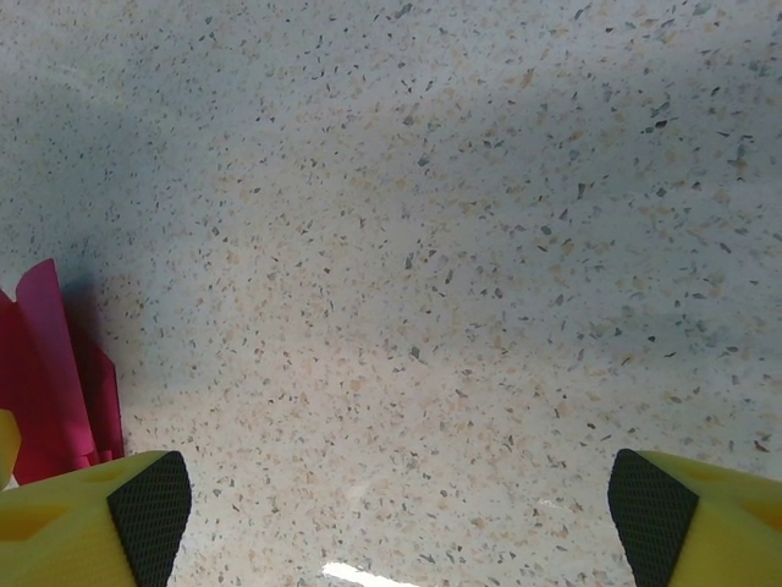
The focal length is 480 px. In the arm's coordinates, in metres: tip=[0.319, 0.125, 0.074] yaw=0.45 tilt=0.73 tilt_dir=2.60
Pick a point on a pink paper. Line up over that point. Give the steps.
Pink paper: pixel (49, 380)
Spot straight below the gripper: (492, 430)
Offset right in the picture ≈ -0.217 m
Offset up in the picture ≈ 0.015 m
Picture right, in the arm's axes = (cos(yaw), sin(yaw)) = (cos(0.45), sin(0.45)) = (0.900, 0.435)
Picture up, in the arm's axes = (-sin(yaw), cos(yaw)) = (-0.435, 0.900)
Move = offset right × picture right + offset up × picture up = -0.217 × (0.900, 0.435) + 0.015 × (-0.435, 0.900) = (-0.202, -0.081) m
Goal = tip + move = (0.319, 0.125) + (-0.202, -0.081) = (0.117, 0.044) m
Distance to move = √((-0.202)² + (-0.081)²) = 0.218 m
Lined up before moving (within 0.02 m)? 0.218 ≥ 0.02, so no
